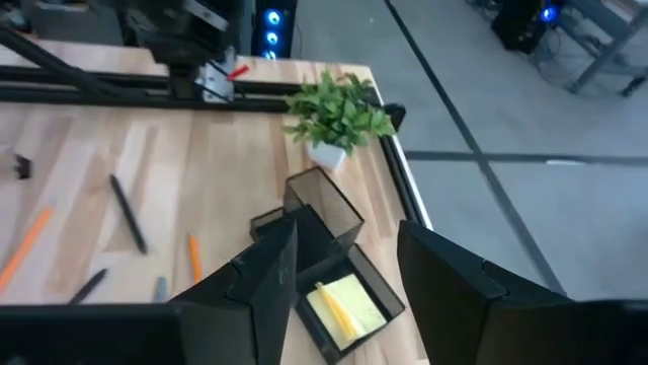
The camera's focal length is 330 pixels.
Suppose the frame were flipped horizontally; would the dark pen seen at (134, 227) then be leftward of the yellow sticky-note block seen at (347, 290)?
no

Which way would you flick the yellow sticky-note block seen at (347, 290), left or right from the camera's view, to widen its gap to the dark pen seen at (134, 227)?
right

